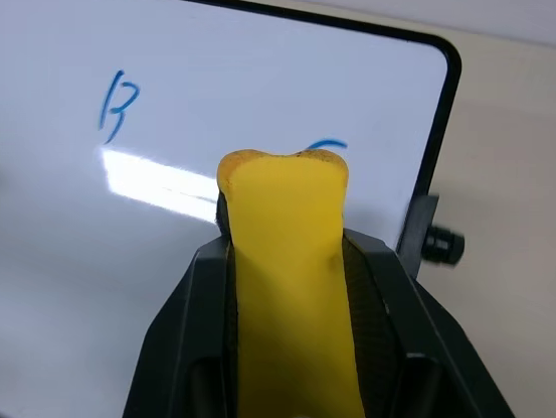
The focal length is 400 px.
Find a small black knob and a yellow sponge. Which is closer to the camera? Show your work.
Small black knob: pixel (443, 247), depth ~ 13.0 cm
Yellow sponge: pixel (298, 373), depth ~ 9.0 cm
Compare the depths: 9.0 < 13.0
Closer to the camera: yellow sponge
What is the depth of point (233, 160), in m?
0.102
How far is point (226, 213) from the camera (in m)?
0.101
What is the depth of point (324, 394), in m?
0.089
